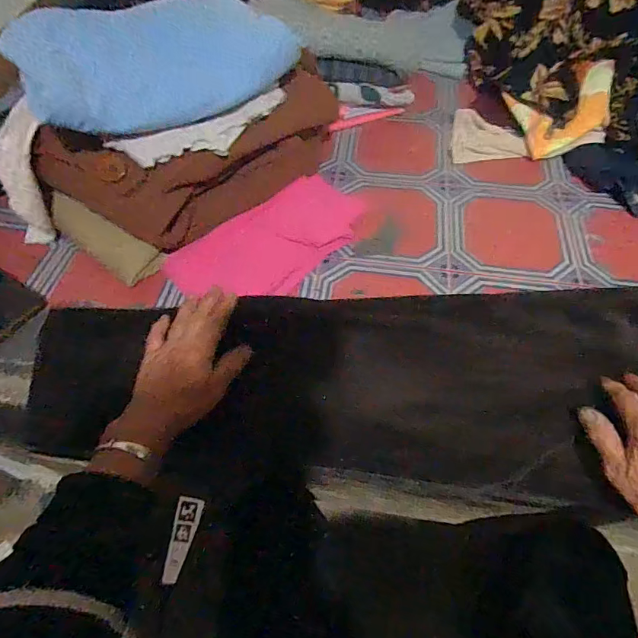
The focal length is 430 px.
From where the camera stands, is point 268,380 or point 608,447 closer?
point 608,447

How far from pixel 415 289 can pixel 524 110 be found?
1.327 ft

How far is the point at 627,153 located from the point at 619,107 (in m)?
0.07

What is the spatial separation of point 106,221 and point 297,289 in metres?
0.25

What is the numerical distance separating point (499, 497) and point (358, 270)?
12.74 inches

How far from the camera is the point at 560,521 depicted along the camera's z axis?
47.8cm

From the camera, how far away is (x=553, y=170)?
651mm

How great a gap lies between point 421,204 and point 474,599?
496 mm

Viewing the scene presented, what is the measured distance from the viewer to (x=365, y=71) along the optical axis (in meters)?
0.68

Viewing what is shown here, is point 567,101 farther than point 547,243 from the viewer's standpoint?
Yes

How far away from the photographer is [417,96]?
2.481ft

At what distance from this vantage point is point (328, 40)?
652 mm

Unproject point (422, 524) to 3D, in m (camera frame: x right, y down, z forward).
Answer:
(0.126, 0.249, 0.517)

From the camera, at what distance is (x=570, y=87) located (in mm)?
646

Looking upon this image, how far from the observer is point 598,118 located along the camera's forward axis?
622 mm

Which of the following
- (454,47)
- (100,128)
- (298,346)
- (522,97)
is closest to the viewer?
(100,128)

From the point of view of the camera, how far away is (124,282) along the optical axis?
53.2 cm

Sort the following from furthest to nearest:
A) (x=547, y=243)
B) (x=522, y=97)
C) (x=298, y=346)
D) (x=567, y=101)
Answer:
(x=522, y=97) > (x=567, y=101) > (x=547, y=243) > (x=298, y=346)

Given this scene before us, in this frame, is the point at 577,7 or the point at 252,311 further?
the point at 577,7

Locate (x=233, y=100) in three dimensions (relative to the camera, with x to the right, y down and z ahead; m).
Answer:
(-0.099, -0.255, 0.497)

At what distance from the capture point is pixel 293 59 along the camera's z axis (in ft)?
1.73

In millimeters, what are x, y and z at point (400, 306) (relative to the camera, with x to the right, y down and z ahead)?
(100, -16, 523)

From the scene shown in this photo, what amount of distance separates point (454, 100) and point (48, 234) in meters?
0.68
